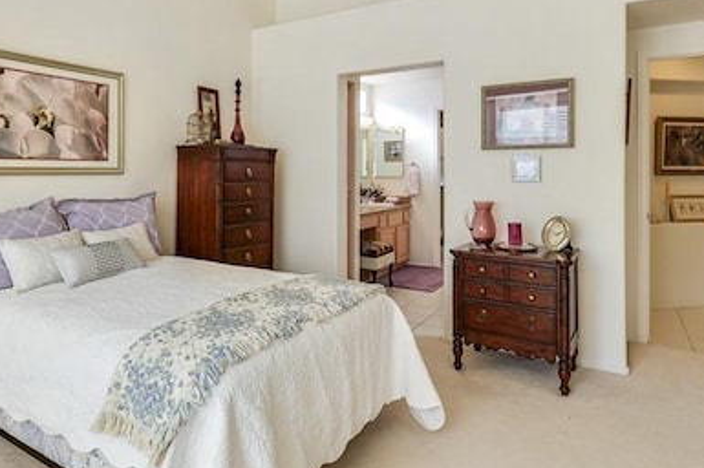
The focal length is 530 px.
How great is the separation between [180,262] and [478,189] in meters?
2.20

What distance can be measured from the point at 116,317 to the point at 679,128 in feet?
18.4

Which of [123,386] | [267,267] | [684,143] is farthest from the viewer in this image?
[684,143]

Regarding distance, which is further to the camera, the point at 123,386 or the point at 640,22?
the point at 640,22

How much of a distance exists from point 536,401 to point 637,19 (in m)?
2.63

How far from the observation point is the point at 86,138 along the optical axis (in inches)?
132

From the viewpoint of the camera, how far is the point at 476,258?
3.59 m

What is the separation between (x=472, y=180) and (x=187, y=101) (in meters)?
2.31

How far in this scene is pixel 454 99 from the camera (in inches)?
159

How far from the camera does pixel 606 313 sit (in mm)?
3788

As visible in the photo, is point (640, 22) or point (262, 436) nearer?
point (262, 436)

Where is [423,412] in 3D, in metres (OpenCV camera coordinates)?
(0.33, 0.88, 2.83)

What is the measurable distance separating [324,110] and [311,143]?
310 mm

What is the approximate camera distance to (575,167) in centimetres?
374

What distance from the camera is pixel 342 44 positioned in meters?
4.38

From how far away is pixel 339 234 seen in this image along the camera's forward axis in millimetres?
4681

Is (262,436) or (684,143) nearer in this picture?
(262,436)

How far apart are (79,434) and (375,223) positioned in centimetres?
466

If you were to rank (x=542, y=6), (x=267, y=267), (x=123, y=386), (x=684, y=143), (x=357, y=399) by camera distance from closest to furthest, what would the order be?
(x=123, y=386) → (x=357, y=399) → (x=542, y=6) → (x=267, y=267) → (x=684, y=143)

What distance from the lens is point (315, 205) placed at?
4.70m

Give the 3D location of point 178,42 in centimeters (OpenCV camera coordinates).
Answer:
(-140, -154, 398)

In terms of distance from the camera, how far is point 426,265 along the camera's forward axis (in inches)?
293

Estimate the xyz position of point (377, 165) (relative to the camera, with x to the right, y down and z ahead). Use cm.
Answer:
(31, -96, 741)
